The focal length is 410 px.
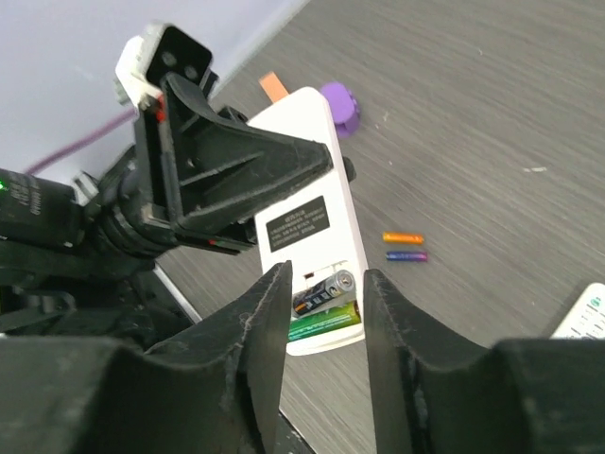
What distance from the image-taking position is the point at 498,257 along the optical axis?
15.97 inches

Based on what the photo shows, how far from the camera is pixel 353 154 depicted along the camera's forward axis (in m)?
0.507

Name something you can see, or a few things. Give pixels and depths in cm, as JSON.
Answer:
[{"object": "blue-purple battery", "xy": [406, 255], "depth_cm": 42.9}]

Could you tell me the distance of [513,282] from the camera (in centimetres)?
39.3

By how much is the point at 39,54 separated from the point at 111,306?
371 mm

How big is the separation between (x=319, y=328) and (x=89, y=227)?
179mm

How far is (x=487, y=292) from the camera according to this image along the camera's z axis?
1.305 feet

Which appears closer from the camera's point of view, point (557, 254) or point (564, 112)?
point (557, 254)

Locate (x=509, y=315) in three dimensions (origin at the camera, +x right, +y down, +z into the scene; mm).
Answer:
(203, 87, 383)

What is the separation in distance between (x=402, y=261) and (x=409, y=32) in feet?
1.061

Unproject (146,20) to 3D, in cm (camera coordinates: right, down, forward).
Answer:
(-21.1, -28.0, 56.9)

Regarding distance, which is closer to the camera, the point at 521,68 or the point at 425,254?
the point at 425,254

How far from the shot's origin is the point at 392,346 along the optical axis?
0.246ft

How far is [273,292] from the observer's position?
0.373 feet

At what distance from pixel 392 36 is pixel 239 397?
586 millimetres

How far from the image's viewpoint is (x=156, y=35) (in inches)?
10.48

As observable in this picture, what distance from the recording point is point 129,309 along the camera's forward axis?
38.1 cm

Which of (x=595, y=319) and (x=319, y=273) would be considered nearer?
(x=319, y=273)
